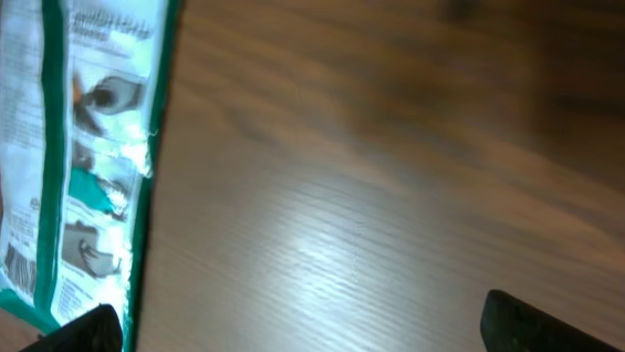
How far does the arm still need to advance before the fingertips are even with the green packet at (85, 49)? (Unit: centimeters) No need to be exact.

14 cm

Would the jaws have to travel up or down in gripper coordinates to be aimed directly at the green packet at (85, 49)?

up

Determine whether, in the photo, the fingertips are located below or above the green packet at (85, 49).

below

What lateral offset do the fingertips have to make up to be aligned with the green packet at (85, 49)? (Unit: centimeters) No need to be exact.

left: 11 cm

